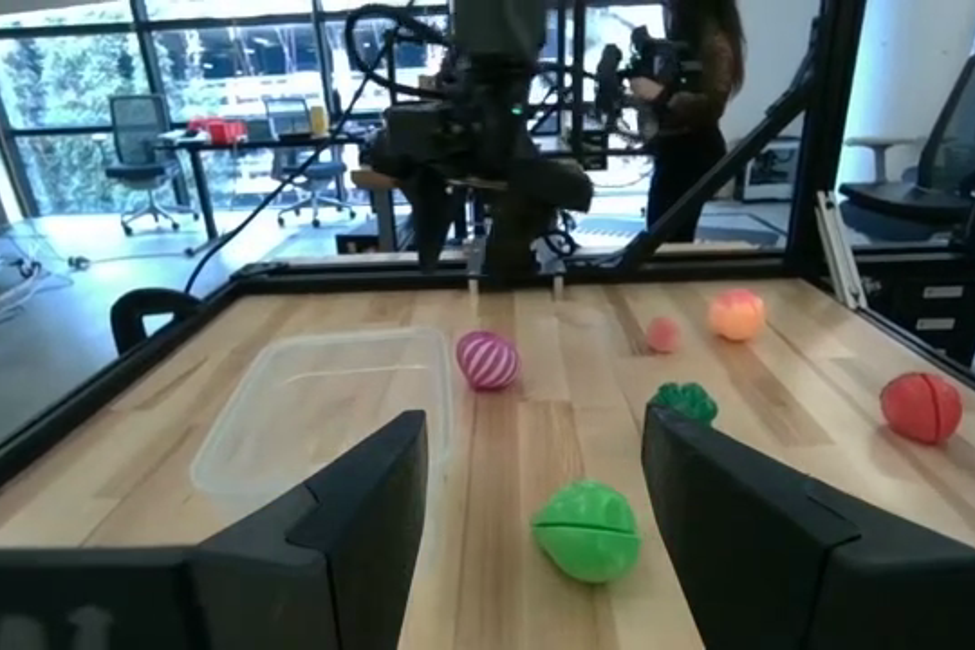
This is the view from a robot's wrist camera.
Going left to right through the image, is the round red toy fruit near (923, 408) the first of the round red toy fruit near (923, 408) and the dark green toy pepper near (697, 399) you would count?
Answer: no
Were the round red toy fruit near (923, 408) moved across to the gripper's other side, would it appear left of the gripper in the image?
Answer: yes
